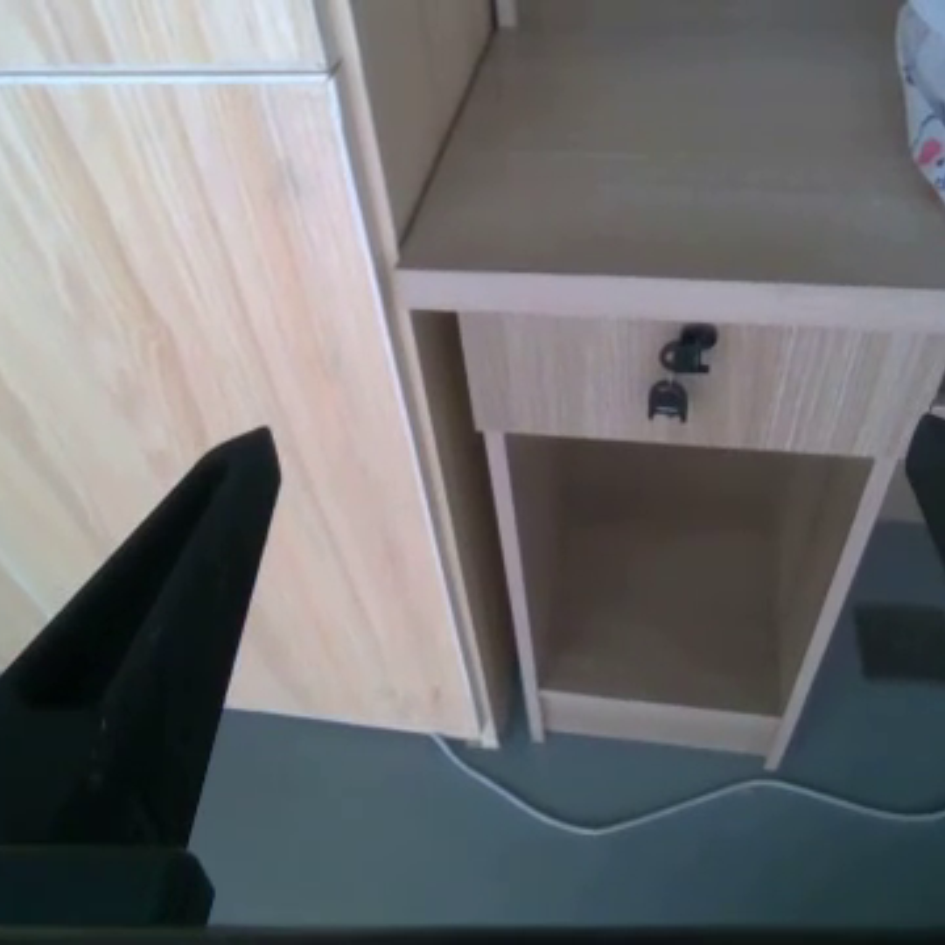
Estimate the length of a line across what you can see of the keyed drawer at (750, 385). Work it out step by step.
Physical size ≈ 28.0 cm
Endpoints: (467, 368), (931, 397)
Size in the image = √((931 - 467)² + (397 - 368)²) = 465 px
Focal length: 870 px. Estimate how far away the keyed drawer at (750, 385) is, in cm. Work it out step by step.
Depth = focal length × physical size / size in the image = 870 × 28.0 / 465 = 52.4 cm
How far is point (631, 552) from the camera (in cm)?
101.2
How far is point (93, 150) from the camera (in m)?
0.457
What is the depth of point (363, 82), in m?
0.426
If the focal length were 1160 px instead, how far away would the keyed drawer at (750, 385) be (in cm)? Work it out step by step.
Depth = focal length × physical size / size in the image = 1160 × 28.0 / 465 = 69.8 cm
